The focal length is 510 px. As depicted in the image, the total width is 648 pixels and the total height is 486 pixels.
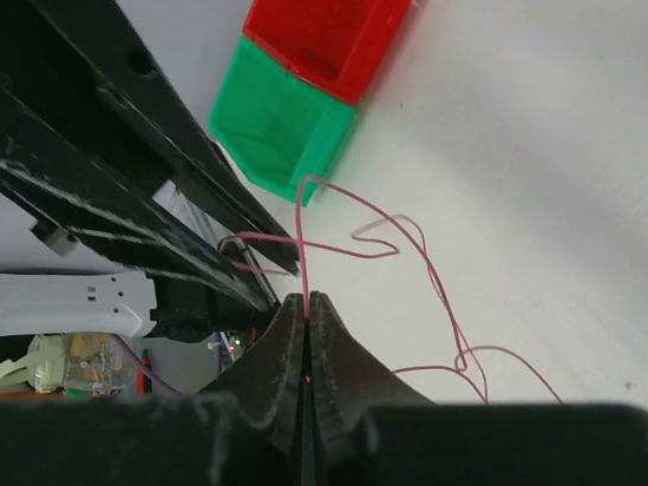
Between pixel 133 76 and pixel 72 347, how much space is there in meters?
0.84

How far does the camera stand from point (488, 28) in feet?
1.40

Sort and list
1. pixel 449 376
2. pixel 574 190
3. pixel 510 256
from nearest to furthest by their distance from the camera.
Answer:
pixel 574 190 < pixel 510 256 < pixel 449 376

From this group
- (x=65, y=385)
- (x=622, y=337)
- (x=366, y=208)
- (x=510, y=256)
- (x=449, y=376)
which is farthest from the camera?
(x=65, y=385)

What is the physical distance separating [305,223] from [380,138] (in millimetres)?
140

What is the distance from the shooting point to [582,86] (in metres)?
0.36

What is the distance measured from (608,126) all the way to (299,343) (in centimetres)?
33.3

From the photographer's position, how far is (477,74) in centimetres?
43.2

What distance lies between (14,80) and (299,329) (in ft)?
0.37

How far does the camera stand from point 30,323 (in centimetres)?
48.9

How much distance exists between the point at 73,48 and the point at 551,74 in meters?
0.35

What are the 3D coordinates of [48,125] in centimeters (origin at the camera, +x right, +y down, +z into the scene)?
(-8.4, -3.6, 15.3)

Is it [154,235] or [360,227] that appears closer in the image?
[154,235]

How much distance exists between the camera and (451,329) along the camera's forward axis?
43.2 cm

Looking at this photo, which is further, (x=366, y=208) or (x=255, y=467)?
(x=366, y=208)

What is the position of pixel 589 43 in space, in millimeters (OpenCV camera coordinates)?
(189, -143, 363)

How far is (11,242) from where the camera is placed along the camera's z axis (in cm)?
79.9

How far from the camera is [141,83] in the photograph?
15.4 cm

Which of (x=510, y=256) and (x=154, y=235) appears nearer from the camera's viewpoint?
(x=154, y=235)

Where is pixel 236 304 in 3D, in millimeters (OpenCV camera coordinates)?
(-109, 77, 636)

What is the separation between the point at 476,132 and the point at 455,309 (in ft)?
0.49

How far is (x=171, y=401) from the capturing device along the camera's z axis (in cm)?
3.3

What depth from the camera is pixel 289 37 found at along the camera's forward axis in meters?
0.60
